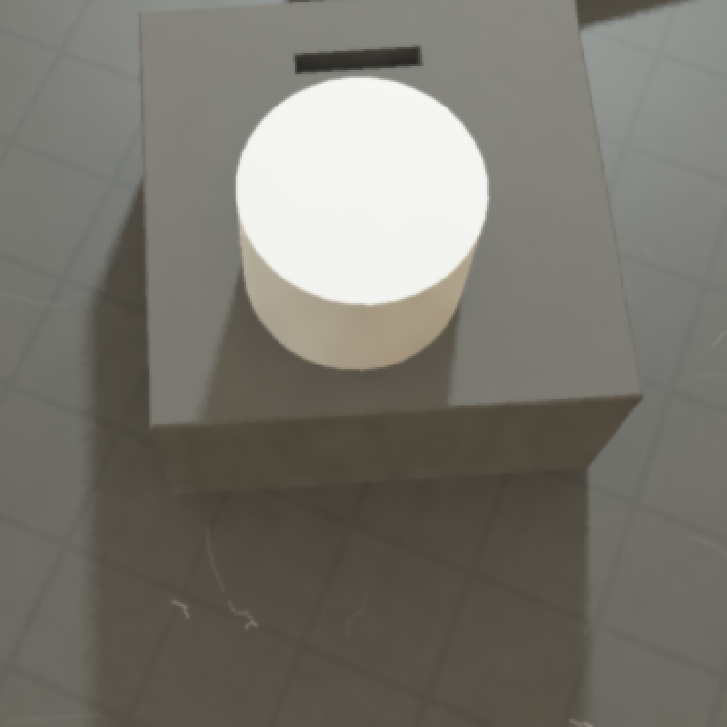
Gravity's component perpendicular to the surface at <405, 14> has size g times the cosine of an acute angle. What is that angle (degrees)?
approximately 0°
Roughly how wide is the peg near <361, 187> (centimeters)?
approximately 3.8 cm
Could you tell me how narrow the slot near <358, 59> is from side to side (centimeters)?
approximately 0.4 cm
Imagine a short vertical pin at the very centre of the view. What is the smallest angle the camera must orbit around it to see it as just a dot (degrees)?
approximately 19°
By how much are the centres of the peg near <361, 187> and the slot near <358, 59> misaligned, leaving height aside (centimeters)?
approximately 4.1 cm
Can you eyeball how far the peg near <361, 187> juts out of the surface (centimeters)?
approximately 3.1 cm
